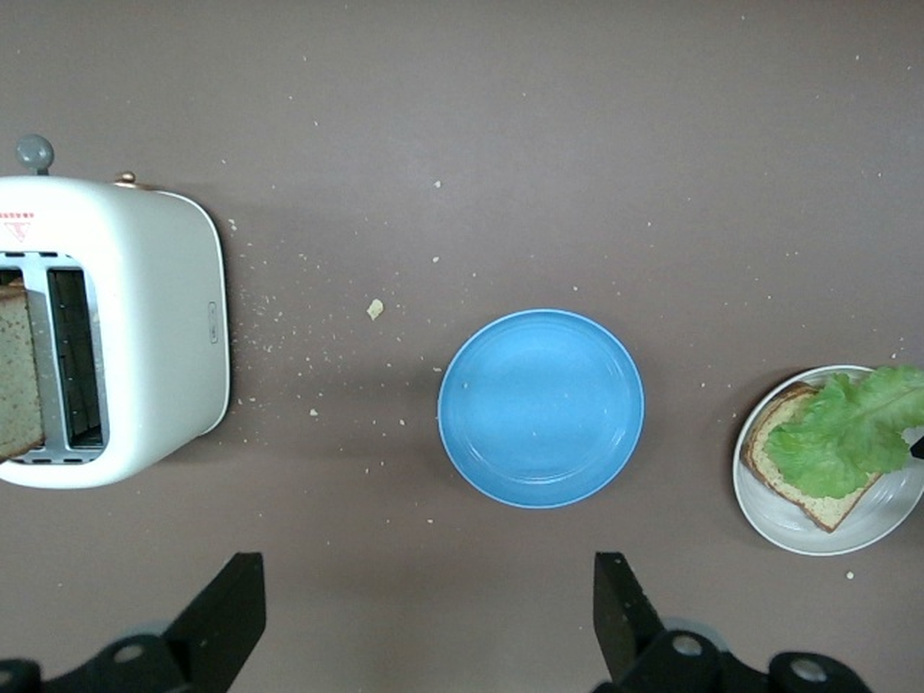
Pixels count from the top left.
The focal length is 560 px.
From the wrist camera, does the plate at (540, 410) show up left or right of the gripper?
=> Confirmed: right.
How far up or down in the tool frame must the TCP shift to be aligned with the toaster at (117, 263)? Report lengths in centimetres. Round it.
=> Move the gripper 10 centimetres up.
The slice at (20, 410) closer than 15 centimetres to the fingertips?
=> No
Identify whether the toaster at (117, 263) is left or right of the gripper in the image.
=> Left, as far as I can tell.
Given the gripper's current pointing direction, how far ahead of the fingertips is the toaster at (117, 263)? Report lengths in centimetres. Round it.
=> It's 22 centimetres.
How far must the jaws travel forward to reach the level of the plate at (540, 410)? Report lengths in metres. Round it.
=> Around 0.39 metres forward.
